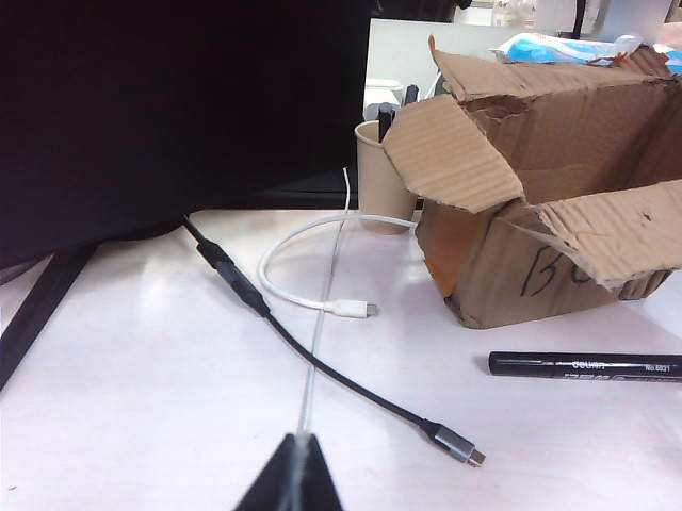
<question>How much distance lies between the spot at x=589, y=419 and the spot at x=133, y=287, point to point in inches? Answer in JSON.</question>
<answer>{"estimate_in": 13.0}</answer>
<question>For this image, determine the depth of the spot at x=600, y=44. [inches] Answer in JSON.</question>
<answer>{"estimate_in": 20.0}</answer>
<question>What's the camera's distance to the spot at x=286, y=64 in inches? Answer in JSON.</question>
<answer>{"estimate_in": 14.1}</answer>
